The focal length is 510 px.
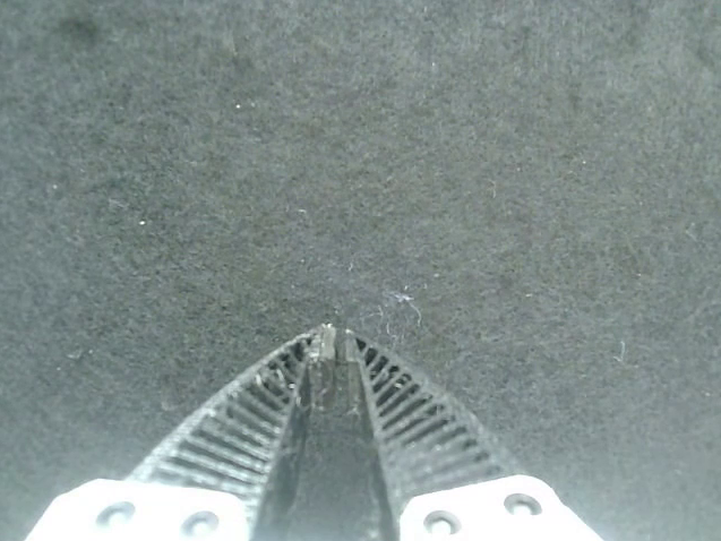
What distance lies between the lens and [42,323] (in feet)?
0.493

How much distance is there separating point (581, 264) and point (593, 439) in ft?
0.171

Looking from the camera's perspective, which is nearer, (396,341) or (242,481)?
(242,481)

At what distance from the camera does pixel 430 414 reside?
10.1cm

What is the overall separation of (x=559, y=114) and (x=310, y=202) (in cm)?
8.1

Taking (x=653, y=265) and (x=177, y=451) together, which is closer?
(x=177, y=451)

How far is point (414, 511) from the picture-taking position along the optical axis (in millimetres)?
76

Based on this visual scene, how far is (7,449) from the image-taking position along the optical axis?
0.464ft

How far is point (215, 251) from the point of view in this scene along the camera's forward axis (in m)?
0.153

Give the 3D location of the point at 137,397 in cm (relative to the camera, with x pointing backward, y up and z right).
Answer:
(-14.9, -3.7, -6.4)

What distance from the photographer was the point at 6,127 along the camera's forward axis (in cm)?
15.4

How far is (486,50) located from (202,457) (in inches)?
5.39

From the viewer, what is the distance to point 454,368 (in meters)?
0.151

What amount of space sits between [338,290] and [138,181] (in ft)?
0.225

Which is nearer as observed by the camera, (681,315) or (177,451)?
(177,451)

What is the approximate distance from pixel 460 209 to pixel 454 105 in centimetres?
3.3

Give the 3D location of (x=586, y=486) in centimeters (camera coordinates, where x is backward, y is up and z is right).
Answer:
(-14.9, -6.3, 6.6)

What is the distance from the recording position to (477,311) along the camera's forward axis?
15.3 cm

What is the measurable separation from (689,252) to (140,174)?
16.8 cm

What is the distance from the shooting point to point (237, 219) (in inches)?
6.08

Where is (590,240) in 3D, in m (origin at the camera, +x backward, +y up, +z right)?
(-0.154, 0.009, 0.070)
